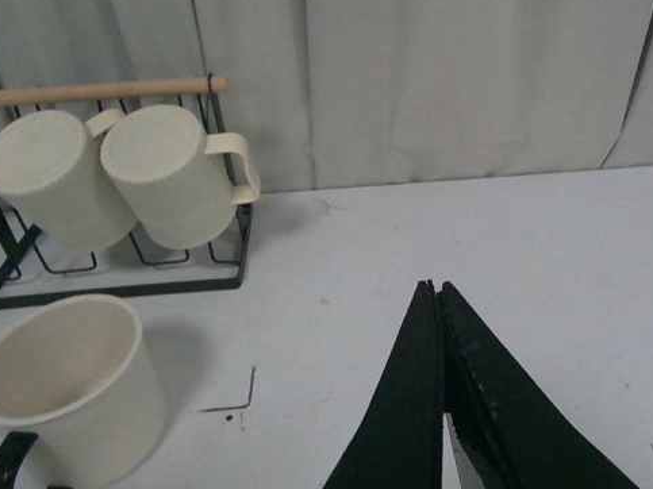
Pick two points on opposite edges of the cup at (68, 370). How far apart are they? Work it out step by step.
Real span ≈ 11.7 cm
Edge pixels: (14, 327), (157, 443)
Span in pixels = √((157 - 14)² + (443 - 327)²) = 184 px
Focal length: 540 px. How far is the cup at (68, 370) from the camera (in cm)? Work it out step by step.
Distance = focal length × real span / span in pixels = 540 × 11.7 / 184 = 34.3 cm
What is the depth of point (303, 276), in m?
0.497
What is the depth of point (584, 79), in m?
0.542
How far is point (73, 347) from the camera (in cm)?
36.8
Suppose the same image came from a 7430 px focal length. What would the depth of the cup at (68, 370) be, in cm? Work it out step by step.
Distance = focal length × real span / span in pixels = 7430 × 11.7 / 184 = 472.5 cm
